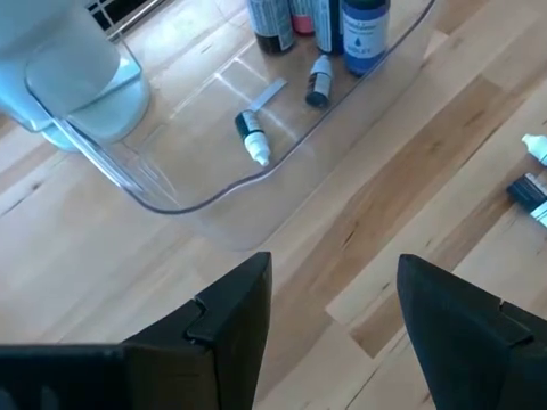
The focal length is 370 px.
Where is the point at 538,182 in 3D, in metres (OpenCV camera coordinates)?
(0.185, -0.016, 0.240)

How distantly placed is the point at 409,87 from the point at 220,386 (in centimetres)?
30.8

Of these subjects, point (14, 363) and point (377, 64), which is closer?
point (14, 363)

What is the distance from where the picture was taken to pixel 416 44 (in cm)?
32.6

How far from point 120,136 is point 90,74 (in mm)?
62

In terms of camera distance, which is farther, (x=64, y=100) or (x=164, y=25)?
(x=164, y=25)

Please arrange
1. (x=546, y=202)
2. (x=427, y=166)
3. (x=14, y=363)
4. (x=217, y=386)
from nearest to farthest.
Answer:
(x=14, y=363), (x=217, y=386), (x=546, y=202), (x=427, y=166)

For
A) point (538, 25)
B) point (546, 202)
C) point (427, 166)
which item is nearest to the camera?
point (546, 202)

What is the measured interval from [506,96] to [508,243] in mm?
129

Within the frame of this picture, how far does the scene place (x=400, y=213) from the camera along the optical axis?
0.268 m

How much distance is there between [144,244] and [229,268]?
0.240 ft

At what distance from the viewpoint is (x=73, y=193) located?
329mm

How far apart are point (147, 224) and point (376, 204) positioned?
0.594ft

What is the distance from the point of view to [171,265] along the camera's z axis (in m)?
0.286

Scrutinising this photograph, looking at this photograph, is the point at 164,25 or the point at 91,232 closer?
the point at 91,232

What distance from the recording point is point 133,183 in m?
0.322

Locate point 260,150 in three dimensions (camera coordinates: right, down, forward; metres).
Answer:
(-0.010, -0.043, 0.300)

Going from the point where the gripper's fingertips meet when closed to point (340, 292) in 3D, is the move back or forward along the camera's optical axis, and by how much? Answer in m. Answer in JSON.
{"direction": "forward", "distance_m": 0.146}

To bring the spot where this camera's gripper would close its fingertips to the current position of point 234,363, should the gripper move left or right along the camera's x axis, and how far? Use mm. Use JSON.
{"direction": "left", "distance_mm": 27}

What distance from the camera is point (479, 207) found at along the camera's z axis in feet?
0.846

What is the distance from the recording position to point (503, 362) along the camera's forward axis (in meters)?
0.057

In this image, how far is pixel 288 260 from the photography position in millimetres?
270

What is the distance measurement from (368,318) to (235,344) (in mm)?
196

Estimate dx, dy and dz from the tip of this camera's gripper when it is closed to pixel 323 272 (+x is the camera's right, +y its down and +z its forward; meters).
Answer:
(0.016, 0.028, 0.154)

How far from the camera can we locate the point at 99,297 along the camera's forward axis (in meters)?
0.286

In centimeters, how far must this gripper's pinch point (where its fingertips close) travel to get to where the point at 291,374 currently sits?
16.0

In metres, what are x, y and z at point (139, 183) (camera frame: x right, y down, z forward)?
(-0.111, -0.018, 0.321)
